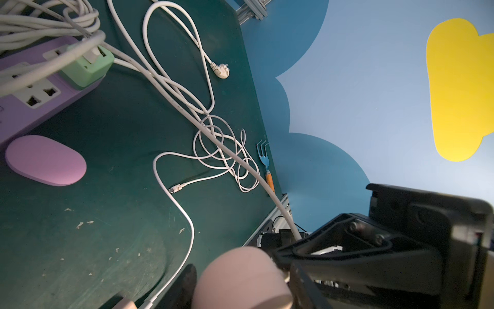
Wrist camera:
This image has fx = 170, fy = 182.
Query: how far forward along the tool axis is the green adapter relative to the finger tips
No need to be exact.
Result: 14 centimetres
Query: Is the gripper to the left of the green adapter in the image?
Result: no
Query: Along the tool's pointing axis, how far past the tip is the purple oval case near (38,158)? No need to be exact.
Result: 10 centimetres
